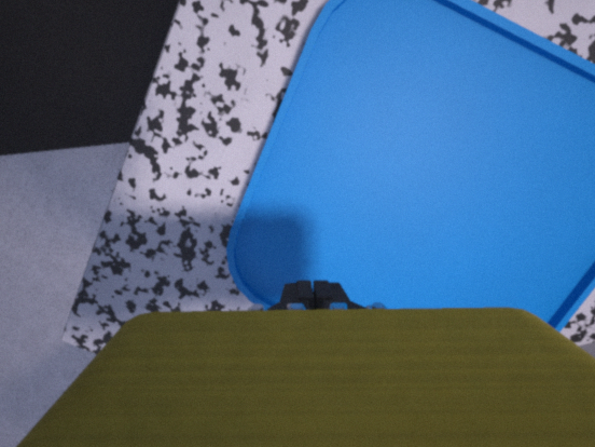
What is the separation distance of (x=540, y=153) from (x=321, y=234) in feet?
0.505

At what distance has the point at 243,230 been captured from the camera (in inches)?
9.70

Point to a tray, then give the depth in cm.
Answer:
[437,161], 23.5 cm

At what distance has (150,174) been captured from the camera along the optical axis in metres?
0.237

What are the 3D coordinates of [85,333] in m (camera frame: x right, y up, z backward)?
(-0.175, -0.090, -0.272)

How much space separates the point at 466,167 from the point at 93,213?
3.642 feet

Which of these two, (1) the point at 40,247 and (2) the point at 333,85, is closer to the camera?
(2) the point at 333,85

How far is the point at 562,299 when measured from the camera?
265mm

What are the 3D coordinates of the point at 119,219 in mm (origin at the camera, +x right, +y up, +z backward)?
(-132, 3, -246)

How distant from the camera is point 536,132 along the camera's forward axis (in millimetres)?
231

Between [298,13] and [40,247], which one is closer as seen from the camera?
[298,13]

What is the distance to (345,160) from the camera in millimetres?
234

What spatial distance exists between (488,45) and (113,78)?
76.1 cm

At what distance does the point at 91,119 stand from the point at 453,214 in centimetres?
76.1

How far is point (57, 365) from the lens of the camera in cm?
120.1

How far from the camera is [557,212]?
0.246 meters

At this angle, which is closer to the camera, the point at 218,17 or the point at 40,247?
the point at 218,17

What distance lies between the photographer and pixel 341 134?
229 millimetres
